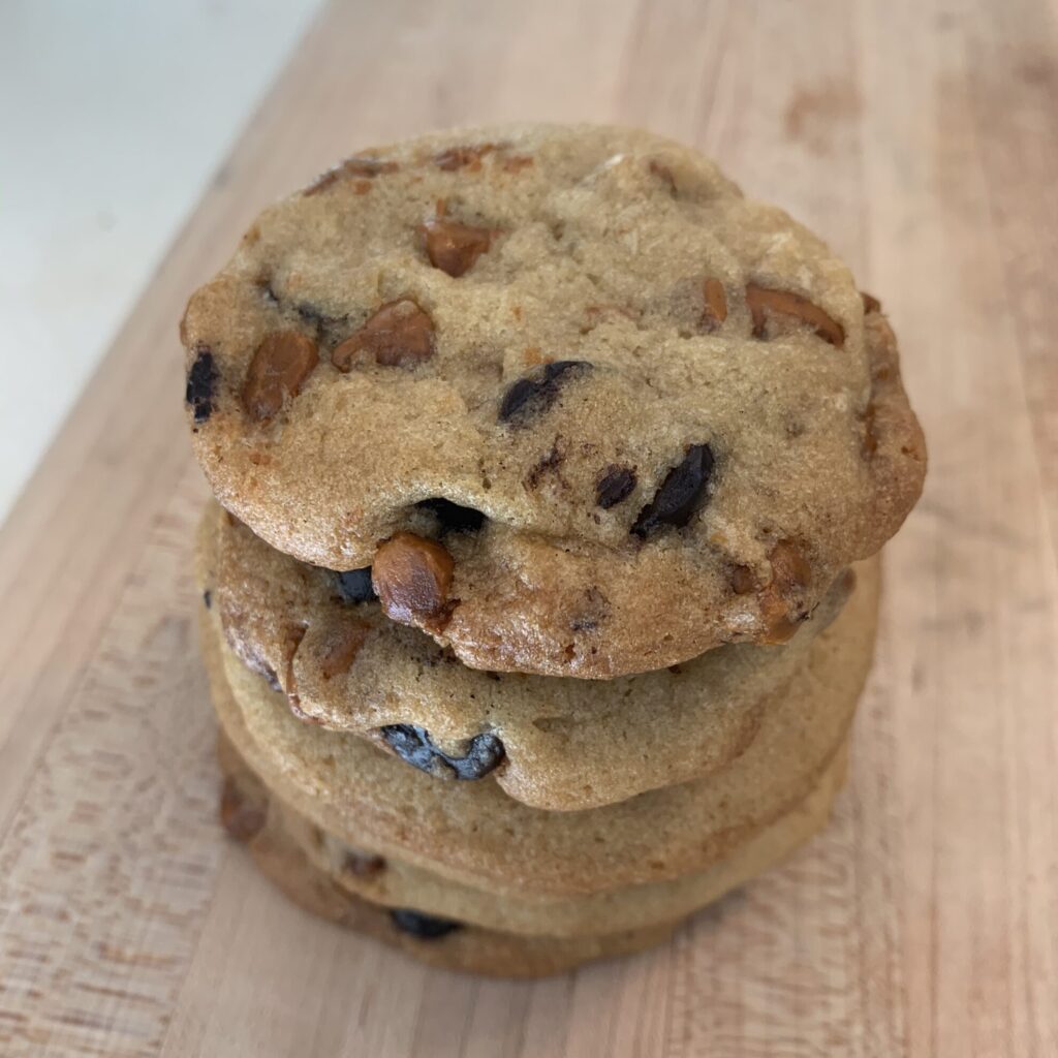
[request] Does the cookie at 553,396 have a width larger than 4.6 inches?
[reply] No
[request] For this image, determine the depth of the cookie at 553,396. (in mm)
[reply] 164
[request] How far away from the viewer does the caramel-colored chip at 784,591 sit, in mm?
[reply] 162
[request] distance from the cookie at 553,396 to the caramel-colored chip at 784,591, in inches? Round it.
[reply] 1
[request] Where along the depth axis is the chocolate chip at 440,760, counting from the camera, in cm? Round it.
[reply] 17
